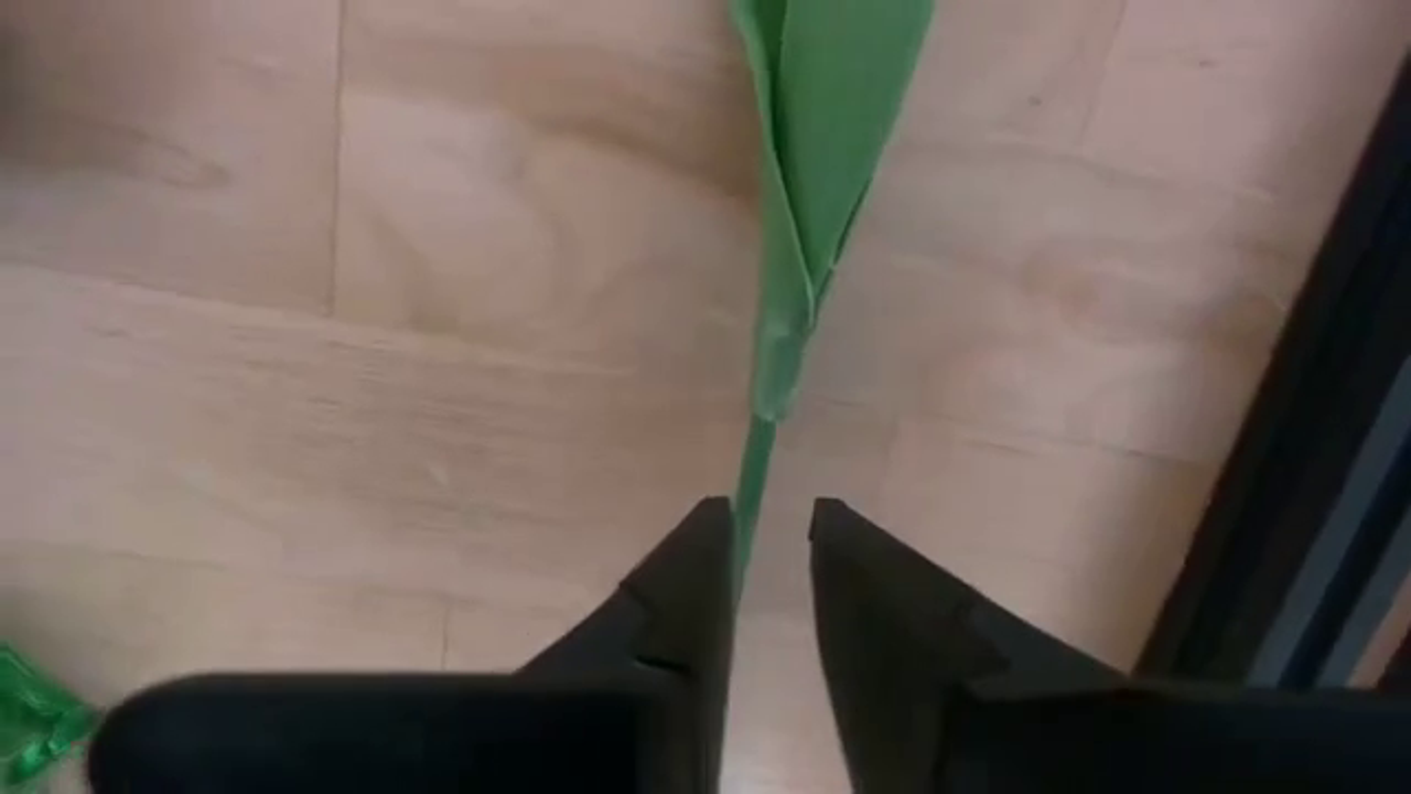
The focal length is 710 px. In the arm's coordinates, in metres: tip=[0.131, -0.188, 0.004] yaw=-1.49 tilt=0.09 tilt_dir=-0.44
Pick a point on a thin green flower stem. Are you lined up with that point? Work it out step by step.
Thin green flower stem: pixel (748, 475)
Spot straight below the gripper: (770, 494)
Gap right in the picture ~ -0.004 m
Gap up in the picture ~ 0.004 m
Picture right, in the arm's axes = (cos(yaw), sin(yaw)) = (cos(-1.49), sin(-1.49)) = (0.081, -0.997)
Picture up, in the arm's axes = (-sin(yaw), cos(yaw)) = (0.997, 0.081)
Move = gap right * picture right + gap up * picture up = -0.004 * (0.081, -0.997) + 0.004 * (0.997, 0.081) = (0.004, 0.004) m
Goal = tip + move = (0.131, -0.188) + (0.004, 0.004) = (0.135, -0.184) m
Distance to move = sqrt(0.004**2 + 0.004**2) = 0.006 m
Lined up (within 0.02 m)? 0.006 < 0.02, so yes
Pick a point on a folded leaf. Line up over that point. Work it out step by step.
Folded leaf: pixel (827, 111)
Spot straight below the gripper: (770, 494)
Gap right in the picture ~ 0.006 m
Gap up in the picture ~ 0.059 m
Picture right, in the arm's axes = (cos(yaw), sin(yaw)) = (cos(-1.49), sin(-1.49)) = (0.081, -0.997)
Picture up, in the arm's axes = (-sin(yaw), cos(yaw)) = (0.997, 0.081)
Move = gap right * picture right + gap up * picture up = 0.006 * (0.081, -0.997) + 0.059 * (0.997, 0.081) = (0.059, -0.001) m
Goal = tip + move = (0.131, -0.188) + (0.059, -0.001) = (0.190, -0.189) m
Distance to move = sqrt(0.059**2 + (-0.001)**2) = 0.059 m
Lined up to begin with (within 0.02 m)? 0.059 >= 0.02, so no
